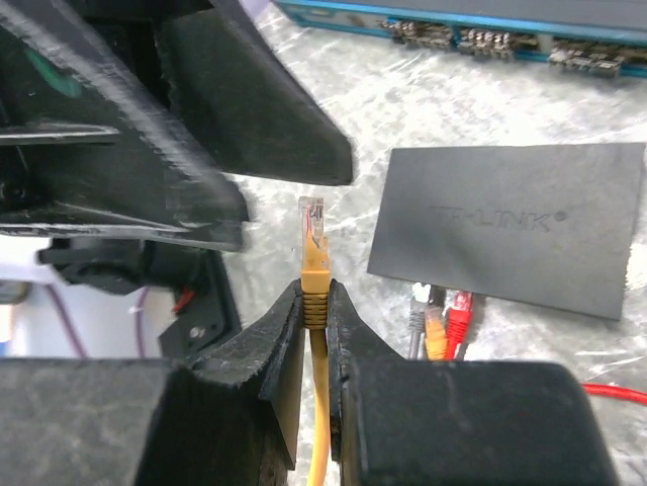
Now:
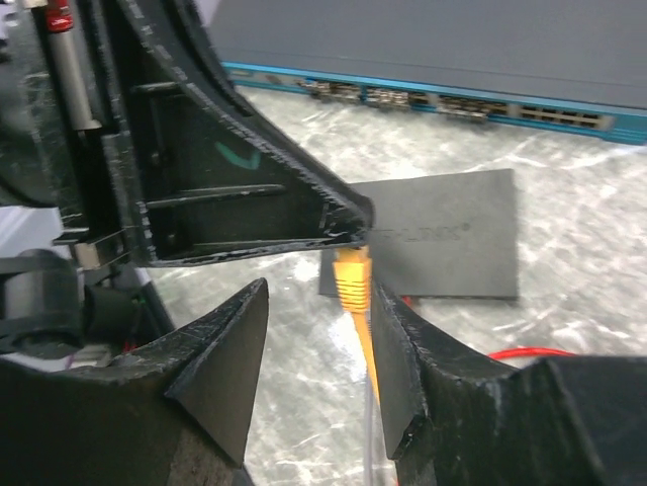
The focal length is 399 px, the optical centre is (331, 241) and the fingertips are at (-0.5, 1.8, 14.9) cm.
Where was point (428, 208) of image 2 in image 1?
[513, 186]
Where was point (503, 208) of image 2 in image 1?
[621, 196]
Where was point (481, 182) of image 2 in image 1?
[593, 159]
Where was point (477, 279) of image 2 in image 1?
[564, 287]
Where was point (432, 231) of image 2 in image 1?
[513, 216]
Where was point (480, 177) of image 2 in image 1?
[593, 152]
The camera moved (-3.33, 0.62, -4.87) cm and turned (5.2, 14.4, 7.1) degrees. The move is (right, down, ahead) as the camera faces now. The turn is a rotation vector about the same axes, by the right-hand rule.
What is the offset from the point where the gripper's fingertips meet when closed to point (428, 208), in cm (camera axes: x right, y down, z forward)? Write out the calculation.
In image 1: (513, 186)
Lens distortion: small
Corrected for the turn = (513, 186) rotated by (-5.2, -14.4, -7.1) degrees = (396, 211)
Disparity in x = 396 - 428 = -32 px
Pixels from centre = 396 - 331 = 65 px
Depth = (focal length * move right - pixels from centre * move ahead) / disparity = (399 * (-3.33) - 65 * (-4.87)) / (-32) = (-1328.67 - (-316.55)) / (-32) = -1012.12 / (-32) = 31.6 cm
Right of the camera = (x - centre x) * depth / focal length = (428 - 331) * 31.6 / 399 = 7.7 cm
Down from the camera = (y - centre y) * depth / focal length = (208 - 241) * 31.6 / 399 = -2.6 cm
From the fingertips = (right, down, depth) - fingertips = (7.7, -2.6, 31.6) - (-0.5, 1.8, 14.9) = (8.2, -4.4, 16.7) cm
Is that point where the fingertips would close? no
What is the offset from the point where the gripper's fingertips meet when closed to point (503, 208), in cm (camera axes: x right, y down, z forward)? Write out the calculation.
In image 1: (621, 196)
Lens distortion: small
Corrected for the turn = (621, 196) rotated by (-5.2, -14.4, -7.1) degrees = (483, 211)
Disparity in x = 483 - 503 = -20 px
Pixels from centre = 483 - 331 = 152 px
Depth = (focal length * move right - pixels from centre * move ahead) / disparity = (399 * (-3.33) - 152 * (-4.87)) / (-20) = (-1328.67 - (-740.24)) / (-20) = -588.43 / (-20) = 29.4 cm
Right of the camera ~ 12.9 cm
Down from the camera ~ -2.5 cm
From the fingertips = (right, down, depth) - fingertips = (12.9, -2.5, 29.4) - (-0.5, 1.8, 14.9) = (13.4, -4.3, 14.5) cm
Is that point where the fingertips would close? no
